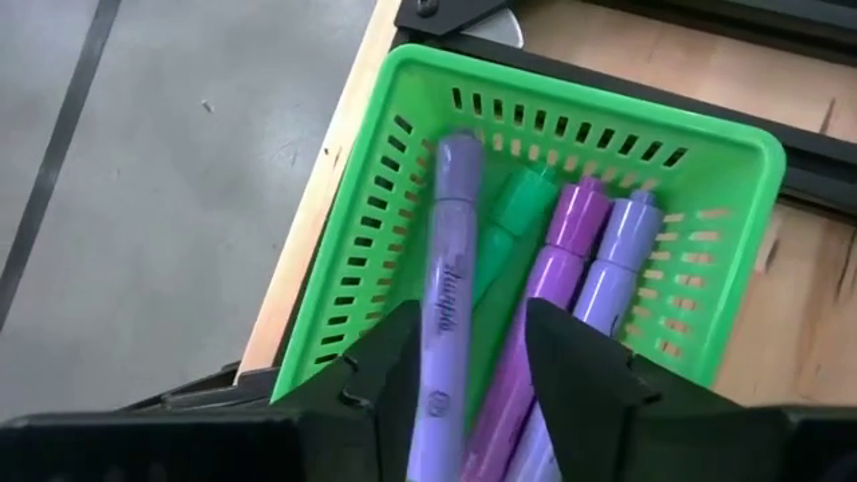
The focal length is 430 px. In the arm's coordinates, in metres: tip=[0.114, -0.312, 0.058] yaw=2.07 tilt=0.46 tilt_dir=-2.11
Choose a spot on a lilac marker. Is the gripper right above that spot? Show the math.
Lilac marker: at (446, 289)
Where the gripper would land: (501, 293)
Gap right in the picture ≈ -0.018 m
Gap up in the picture ≈ 0.003 m
Picture right, in the arm's axes = (cos(yaw), sin(yaw)) = (cos(2.07), sin(2.07)) = (-0.479, 0.878)
Picture up, in the arm's axes = (-sin(yaw), cos(yaw)) = (-0.878, -0.479)
Move = gap right × picture right + gap up × picture up = -0.018 × (-0.479, 0.878) + 0.003 × (-0.878, -0.479) = (0.006, -0.017) m
New position = tip + move = (0.114, -0.312) + (0.006, -0.017) = (0.120, -0.329) m
Distance to move = √(0.006² + (-0.017)²) = 0.018 m
Lined up (within 0.02 m)? 0.018 < 0.02, so yes
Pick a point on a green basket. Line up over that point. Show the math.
Green basket: at (401, 147)
Where the gripper would land: (501, 293)
Gap right in the picture ≈ -0.033 m
Gap up in the picture ≈ 0.054 m
Picture right, in the arm's axes = (cos(yaw), sin(yaw)) = (cos(2.07), sin(2.07)) = (-0.479, 0.878)
Picture up, in the arm's axes = (-sin(yaw), cos(yaw)) = (-0.878, -0.479)
Move = gap right × picture right + gap up × picture up = -0.033 × (-0.479, 0.878) + 0.054 × (-0.878, -0.479) = (-0.032, -0.055) m
New position = tip + move = (0.114, -0.312) + (-0.032, -0.055) = (0.082, -0.367) m
Distance to move = √((-0.032)² + (-0.055)²) = 0.064 m
Lined up already (within 0.02 m)? 0.064 ≥ 0.02, so no
